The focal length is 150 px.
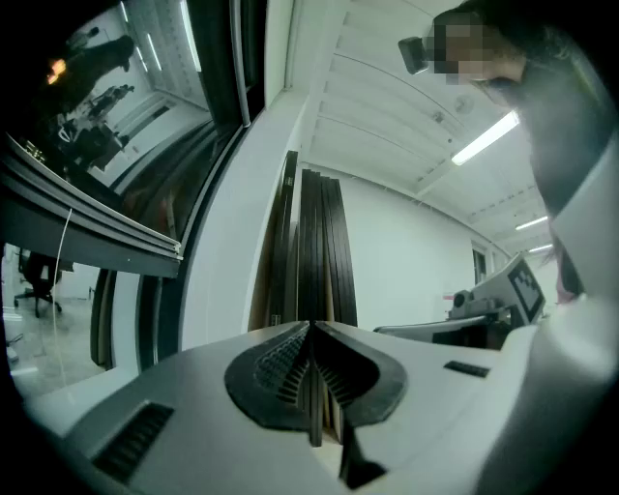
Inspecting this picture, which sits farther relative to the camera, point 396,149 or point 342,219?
point 396,149

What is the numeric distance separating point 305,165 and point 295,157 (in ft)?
4.558

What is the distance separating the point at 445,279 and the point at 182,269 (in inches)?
132.15

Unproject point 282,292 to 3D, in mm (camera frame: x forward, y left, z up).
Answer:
(590, 118, -181)

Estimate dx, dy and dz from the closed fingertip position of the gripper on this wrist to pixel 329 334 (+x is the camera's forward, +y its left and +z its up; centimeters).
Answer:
(-2.5, -0.4, -0.1)

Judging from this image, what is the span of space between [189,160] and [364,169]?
2.345 meters

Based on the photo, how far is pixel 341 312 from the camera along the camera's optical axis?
2.334 feet

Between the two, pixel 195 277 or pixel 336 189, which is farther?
pixel 336 189

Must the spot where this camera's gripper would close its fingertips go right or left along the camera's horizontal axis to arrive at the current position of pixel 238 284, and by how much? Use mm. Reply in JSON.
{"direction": "left", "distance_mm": 283}

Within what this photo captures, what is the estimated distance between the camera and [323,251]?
30.92 inches

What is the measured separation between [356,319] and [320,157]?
86.46 inches

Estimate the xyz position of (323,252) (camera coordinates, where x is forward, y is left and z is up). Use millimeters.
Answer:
(785, -68, -19)

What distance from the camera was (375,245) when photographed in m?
1.932

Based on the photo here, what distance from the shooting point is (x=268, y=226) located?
65.7cm

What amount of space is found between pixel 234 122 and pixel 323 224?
0.779 meters

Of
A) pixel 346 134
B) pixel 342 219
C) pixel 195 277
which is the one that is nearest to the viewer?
pixel 195 277

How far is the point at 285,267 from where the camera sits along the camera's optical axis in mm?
624

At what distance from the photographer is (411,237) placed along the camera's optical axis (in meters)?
2.127

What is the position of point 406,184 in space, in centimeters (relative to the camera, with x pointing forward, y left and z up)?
(217.9, -168.7, 115.2)

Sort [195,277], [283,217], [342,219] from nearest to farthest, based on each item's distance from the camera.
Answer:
[195,277] < [283,217] < [342,219]

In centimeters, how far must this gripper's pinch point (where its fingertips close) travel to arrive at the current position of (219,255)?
55.2

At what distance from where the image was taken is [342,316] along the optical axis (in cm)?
70.7

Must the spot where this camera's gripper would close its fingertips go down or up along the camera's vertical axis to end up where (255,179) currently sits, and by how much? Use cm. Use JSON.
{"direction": "up", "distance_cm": 38.4}

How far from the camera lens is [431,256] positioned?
2.120 metres

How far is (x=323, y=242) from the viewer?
79.4 cm

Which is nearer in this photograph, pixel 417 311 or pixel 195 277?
pixel 195 277

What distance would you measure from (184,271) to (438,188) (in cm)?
328.5
